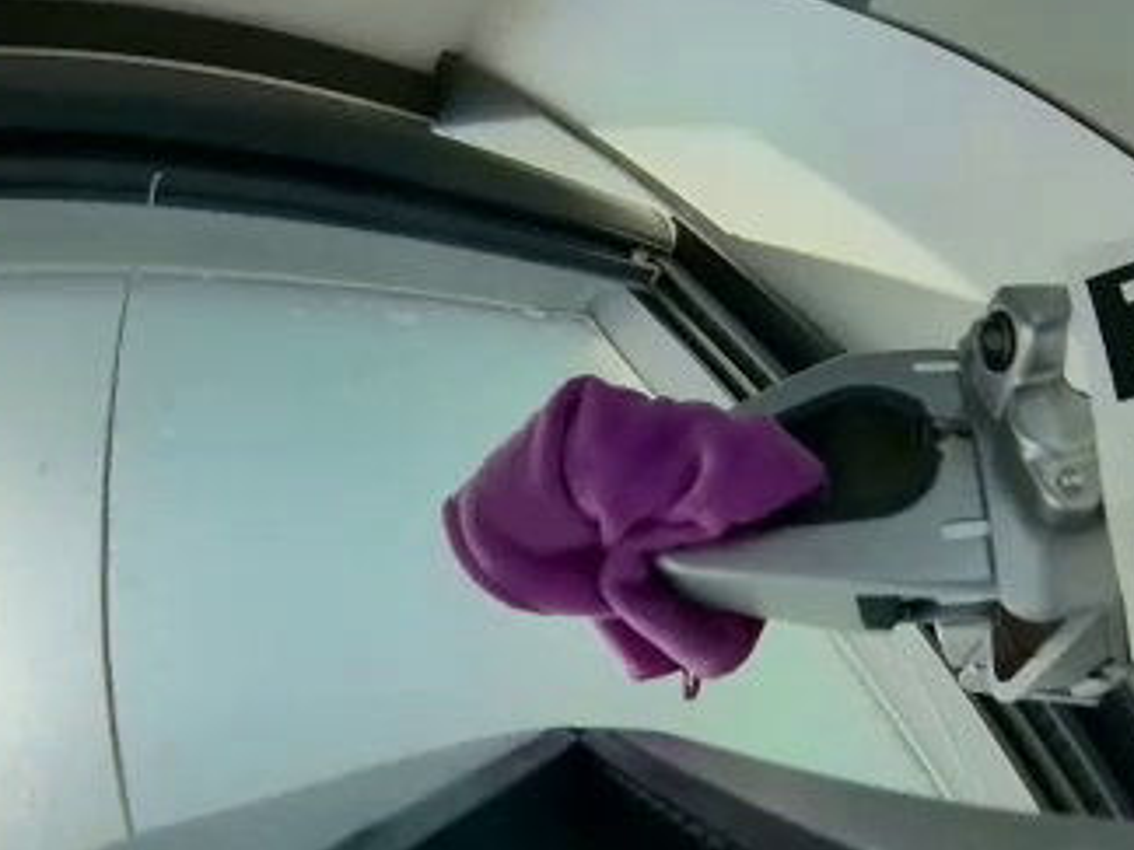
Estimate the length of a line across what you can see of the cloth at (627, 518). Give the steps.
Real size ~ 7.3 cm
Edges: (579, 617), (685, 404)
Size in pixels = sqrt((685 - 579)**2 + (617 - 404)**2) = 238 px
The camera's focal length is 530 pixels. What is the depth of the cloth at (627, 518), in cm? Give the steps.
Depth = focal length * real size / size in pixels = 530 * 7.3 / 238 = 16.3 cm
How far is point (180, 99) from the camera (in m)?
0.20
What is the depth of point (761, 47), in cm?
41.5
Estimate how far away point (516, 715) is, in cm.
20.4
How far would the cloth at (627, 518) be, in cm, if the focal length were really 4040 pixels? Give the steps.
Depth = focal length * real size / size in pixels = 4040 * 7.3 / 238 = 123.9 cm
